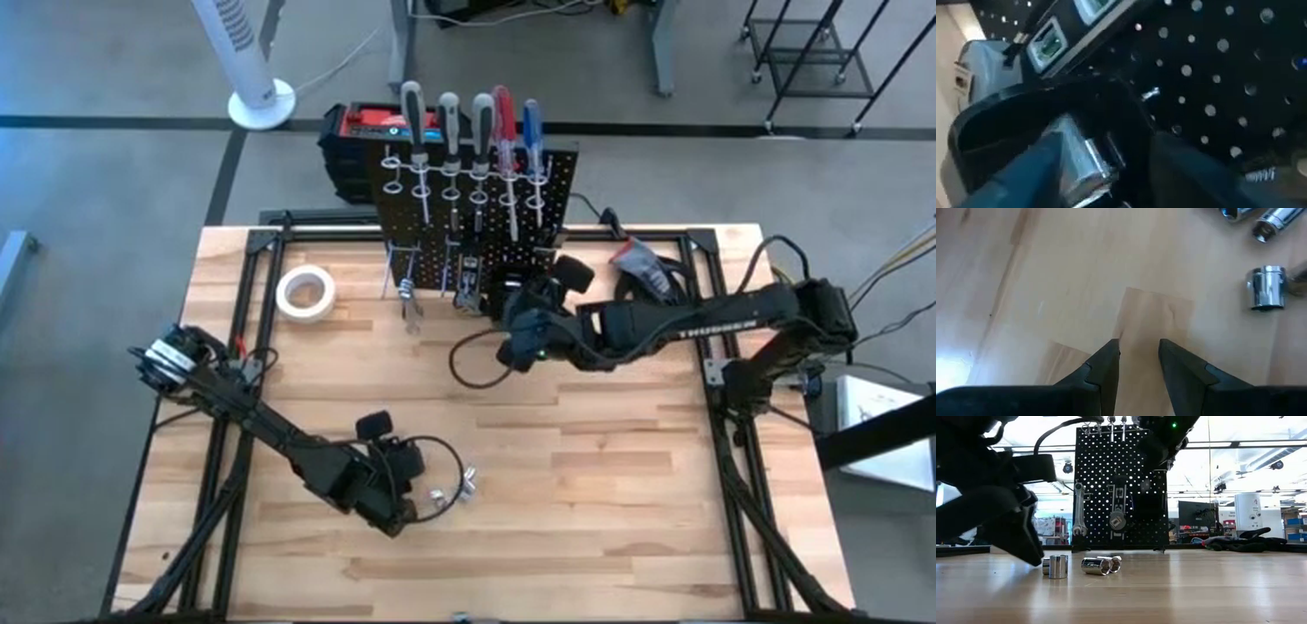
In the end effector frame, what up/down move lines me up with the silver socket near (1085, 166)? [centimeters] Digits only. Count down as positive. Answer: 6.3
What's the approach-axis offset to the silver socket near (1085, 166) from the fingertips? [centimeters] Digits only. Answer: 8.5
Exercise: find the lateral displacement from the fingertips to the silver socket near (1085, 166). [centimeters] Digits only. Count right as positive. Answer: -0.9
